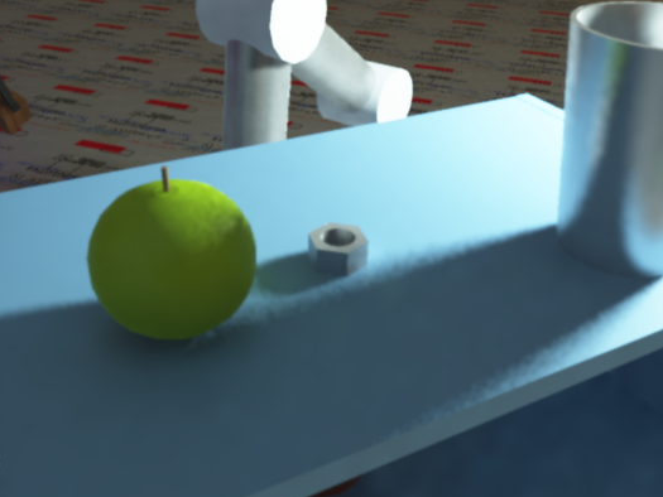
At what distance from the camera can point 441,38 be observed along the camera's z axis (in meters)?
2.522

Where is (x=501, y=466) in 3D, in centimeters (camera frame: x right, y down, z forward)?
(10.8, 13.8, 45.7)

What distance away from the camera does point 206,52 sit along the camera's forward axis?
232.8 centimetres

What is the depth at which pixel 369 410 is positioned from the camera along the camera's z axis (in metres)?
0.265

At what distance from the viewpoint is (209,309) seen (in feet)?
0.895

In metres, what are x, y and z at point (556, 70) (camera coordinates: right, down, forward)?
(0.713, -0.567, 2.243)

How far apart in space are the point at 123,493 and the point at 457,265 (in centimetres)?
18.7

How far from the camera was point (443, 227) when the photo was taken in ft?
1.244

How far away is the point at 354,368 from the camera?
284 millimetres

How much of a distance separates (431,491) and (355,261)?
18.1cm

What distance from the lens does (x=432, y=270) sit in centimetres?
34.4

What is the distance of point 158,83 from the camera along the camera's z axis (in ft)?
6.765

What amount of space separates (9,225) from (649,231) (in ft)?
1.038

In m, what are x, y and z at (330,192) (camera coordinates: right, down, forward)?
(-0.001, -0.032, 0.411)

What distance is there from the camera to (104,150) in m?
1.667
